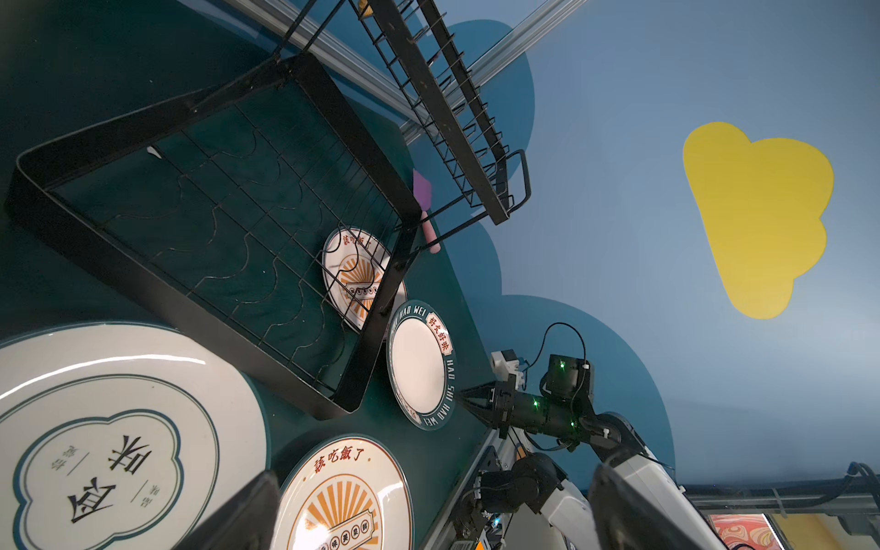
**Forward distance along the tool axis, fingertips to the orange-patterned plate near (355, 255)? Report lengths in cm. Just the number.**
40.0

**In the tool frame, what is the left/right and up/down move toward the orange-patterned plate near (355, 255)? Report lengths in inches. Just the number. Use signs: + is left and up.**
+4.5, -2.5

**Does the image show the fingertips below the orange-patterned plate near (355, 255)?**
yes

